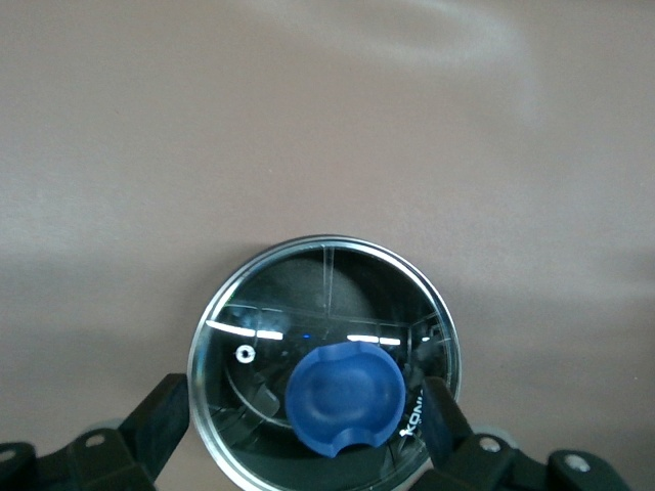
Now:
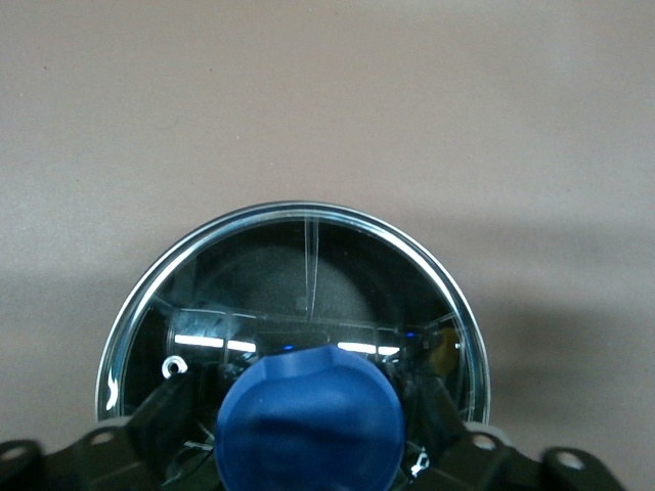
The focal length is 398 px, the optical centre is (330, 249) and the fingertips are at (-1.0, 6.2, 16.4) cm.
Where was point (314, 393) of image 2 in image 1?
[349, 371]
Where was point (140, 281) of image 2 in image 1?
[217, 294]
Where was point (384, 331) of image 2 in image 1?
[384, 326]
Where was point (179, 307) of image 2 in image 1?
[234, 307]
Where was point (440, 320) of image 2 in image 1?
[426, 317]
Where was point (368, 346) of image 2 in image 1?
[372, 337]
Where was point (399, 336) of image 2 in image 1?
[396, 330]
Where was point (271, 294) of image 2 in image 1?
[296, 295]
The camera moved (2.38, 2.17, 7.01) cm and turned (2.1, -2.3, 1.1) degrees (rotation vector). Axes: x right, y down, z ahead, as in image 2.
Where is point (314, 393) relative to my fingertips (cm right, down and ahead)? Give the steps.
In image 1: (349, 371)
Lens distortion: small
With the camera's turn undone = (349, 371) rotated by (-2.1, 2.3, -1.1) degrees = (368, 387)
Disparity in x = 368 - 314 = 54 px
Pixels from centre = 368 - 330 = 38 px
Depth = (focal length * move right - pixels from centre * move ahead) / disparity = (398 * 2.38 - 38 * 7.01) / 54 = (947.24 - 266.38) / 54 = 680.86 / 54 = 12.6 cm
Right of the camera = (x - centre x) * depth / focal length = (314 - 330) * 12.6 / 398 = -0.5 cm
Down from the camera = (y - centre y) * depth / focal length = (393 - 249) * 12.6 / 398 = 4.6 cm
Offset = (right, down, depth) - fingertips = (-0.5, 4.6, 12.6) - (-1.0, 6.2, 16.4) = (0.5, -1.6, -3.8) cm
Would the fingertips close on that exact spot? no
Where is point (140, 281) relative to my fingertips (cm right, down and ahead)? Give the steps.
In image 1: (217, 294)
Lens distortion: small
With the camera's turn undone = (217, 294) rotated by (-2.1, 2.3, -1.1) degrees = (235, 310)
Disparity in x = 235 - 140 = 95 px
Pixels from centre = 235 - 330 = -95 px
Depth = (focal length * move right - pixels from centre * move ahead) / disparity = (398 * 2.38 - (-95) * 7.01) / 95 = (947.24 - (-665.95)) / 95 = 1613.19 / 95 = 17.0 cm
Right of the camera = (x - centre x) * depth / focal length = (140 - 330) * 17.0 / 398 = -8.1 cm
Down from the camera = (y - centre y) * depth / focal length = (281 - 249) * 17.0 / 398 = 1.4 cm
Offset = (right, down, depth) - fingertips = (-8.1, 1.4, 17.0) - (-1.0, 6.2, 16.4) = (-7.1, -4.8, 0.6) cm
Would the fingertips close on that exact spot? no
